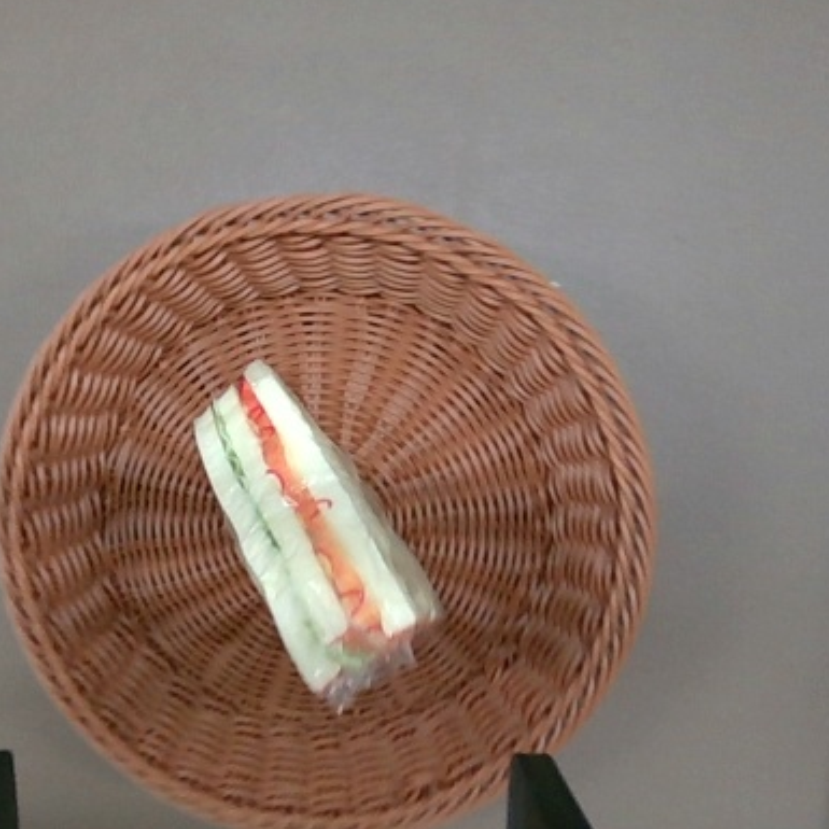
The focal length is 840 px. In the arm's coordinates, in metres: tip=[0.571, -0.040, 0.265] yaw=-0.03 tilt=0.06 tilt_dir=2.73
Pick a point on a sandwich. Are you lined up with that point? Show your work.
Sandwich: pixel (308, 535)
Going straight down, the gripper lands at: (316, 581)
Gap right in the picture ≈ -0.003 m
Gap up in the picture ≈ 0.014 m
Picture right, in the arm's axes = (cos(yaw), sin(yaw)) = (cos(-0.03), sin(-0.03)) = (1.000, -0.030)
Picture up, in the arm's axes = (-sin(yaw), cos(yaw)) = (0.030, 1.000)
Move = gap right × picture right + gap up × picture up = -0.003 × (1.000, -0.030) + 0.014 × (0.030, 1.000) = (-0.003, 0.014) m
New position = tip + move = (0.571, -0.040) + (-0.003, 0.014) = (0.568, -0.026) m
Length of the move = √((-0.003)² + 0.014²) = 0.014 m
Lined up (within 0.02 m)? 0.014 < 0.02, so yes
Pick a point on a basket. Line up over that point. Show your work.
Basket: pixel (541, 489)
Going straight down, the gripper lands at: (316, 581)
Gap right in the picture ≈ 0.103 m
Gap up in the picture ≈ 0.019 m
Picture right, in the arm's axes = (cos(yaw), sin(yaw)) = (cos(-0.03), sin(-0.03)) = (1.000, -0.030)
Picture up, in the arm's axes = (-sin(yaw), cos(yaw)) = (0.030, 1.000)
Move = gap right × picture right + gap up × picture up = 0.103 × (1.000, -0.030) + 0.019 × (0.030, 1.000) = (0.104, 0.016) m
New position = tip + move = (0.571, -0.040) + (0.104, 0.016) = (0.675, -0.024) m
Length of the move = √(0.104² + 0.016²) = 0.105 m
Lined up before the move (within 0.02 m)? 0.105 ≥ 0.02, so no
